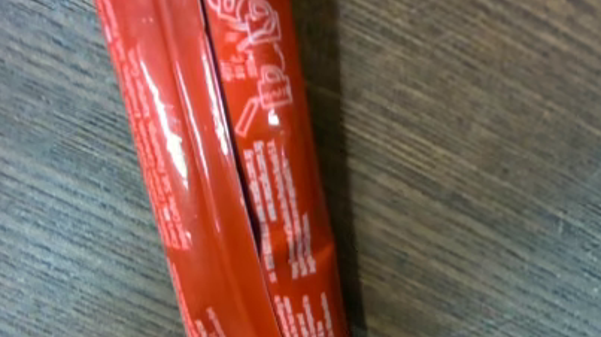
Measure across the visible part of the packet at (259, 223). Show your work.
Physical size ≈ 2.9 cm
Opposite edges: (164, 249), (323, 206)
Apparent size = √((323 - 164)² + (249 - 206)²) = 165 px
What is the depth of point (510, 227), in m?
0.083
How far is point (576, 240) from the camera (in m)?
0.083
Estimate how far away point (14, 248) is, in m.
0.092
